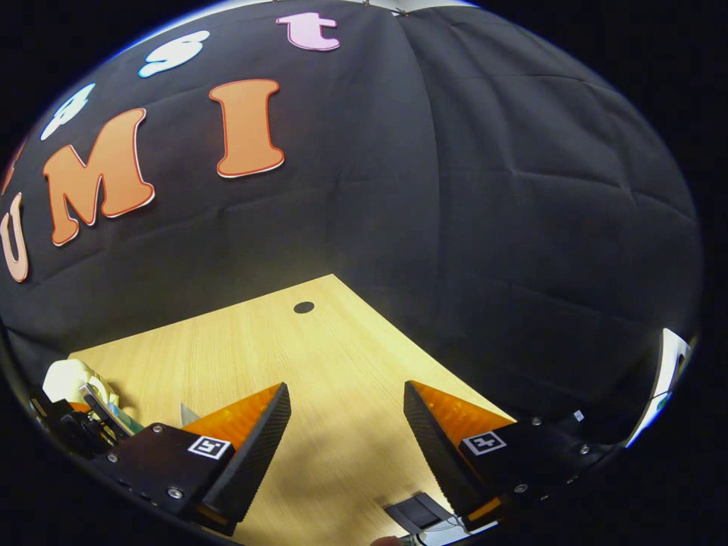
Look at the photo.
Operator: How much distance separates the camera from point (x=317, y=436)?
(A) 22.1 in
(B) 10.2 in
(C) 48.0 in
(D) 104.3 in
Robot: B
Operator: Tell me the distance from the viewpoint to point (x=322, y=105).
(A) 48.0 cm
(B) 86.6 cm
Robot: A
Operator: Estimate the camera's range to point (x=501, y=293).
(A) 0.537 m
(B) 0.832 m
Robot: A
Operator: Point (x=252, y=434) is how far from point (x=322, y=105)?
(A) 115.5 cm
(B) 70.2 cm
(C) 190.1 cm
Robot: B
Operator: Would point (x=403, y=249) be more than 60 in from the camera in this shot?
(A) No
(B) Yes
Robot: A
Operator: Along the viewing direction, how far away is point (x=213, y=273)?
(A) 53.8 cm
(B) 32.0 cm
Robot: A
